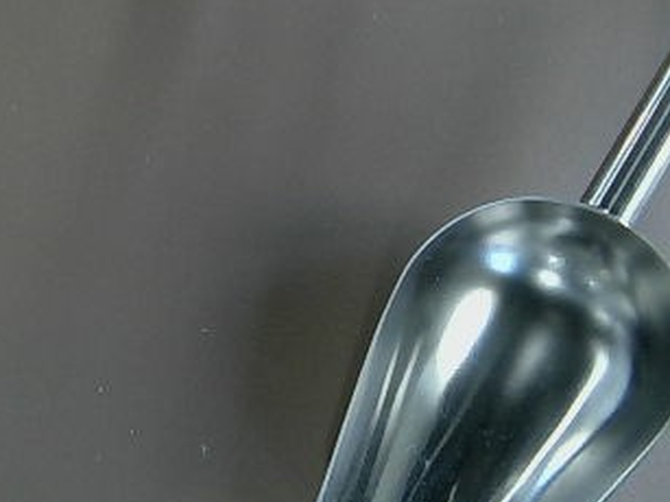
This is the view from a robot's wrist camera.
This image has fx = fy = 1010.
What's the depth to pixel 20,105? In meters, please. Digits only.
0.374
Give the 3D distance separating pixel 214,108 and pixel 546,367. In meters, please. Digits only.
0.152
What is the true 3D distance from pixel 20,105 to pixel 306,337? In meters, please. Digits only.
0.140
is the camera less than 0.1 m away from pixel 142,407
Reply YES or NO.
NO
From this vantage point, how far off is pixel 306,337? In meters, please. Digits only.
0.371
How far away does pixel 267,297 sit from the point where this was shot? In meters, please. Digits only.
0.372
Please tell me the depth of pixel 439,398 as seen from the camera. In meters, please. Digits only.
0.356
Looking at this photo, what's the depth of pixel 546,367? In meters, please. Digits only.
0.359
